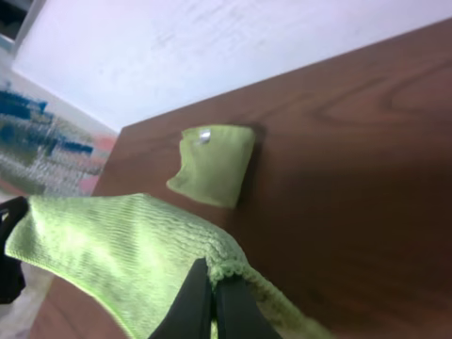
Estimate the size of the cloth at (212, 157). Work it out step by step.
True size ~ 13.0 cm
Endpoints: (199, 202), (222, 125)
Size in the image = sqrt((222 - 199)**2 + (202 - 125)**2) = 80 px
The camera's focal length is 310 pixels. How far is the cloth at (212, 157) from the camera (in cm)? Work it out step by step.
Depth = focal length * true size / size in the image = 310 * 13.0 / 80 = 50.4 cm
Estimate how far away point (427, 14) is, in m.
0.374
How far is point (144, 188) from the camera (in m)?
0.709
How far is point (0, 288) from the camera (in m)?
0.265
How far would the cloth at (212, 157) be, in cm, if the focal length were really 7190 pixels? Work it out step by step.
Depth = focal length * true size / size in the image = 7190 * 13.0 / 80 = 1168.4 cm
